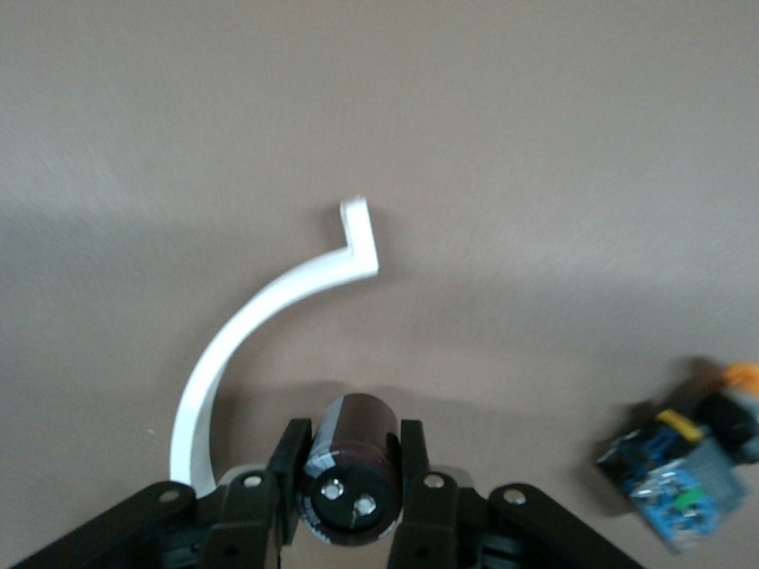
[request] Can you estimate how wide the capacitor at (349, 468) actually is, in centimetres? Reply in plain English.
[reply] The width across the capacitor at (349, 468) works out to 2.8 cm.
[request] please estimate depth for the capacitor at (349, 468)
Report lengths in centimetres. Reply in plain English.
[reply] The capacitor at (349, 468) has a depth from the camera of 13.1 cm.
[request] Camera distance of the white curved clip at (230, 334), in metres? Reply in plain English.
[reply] The range from the camera to the white curved clip at (230, 334) is 0.157 m.
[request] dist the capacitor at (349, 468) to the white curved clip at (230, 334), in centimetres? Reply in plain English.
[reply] In the real scene, the capacitor at (349, 468) and the white curved clip at (230, 334) are separated by 6.1 cm, point to point.
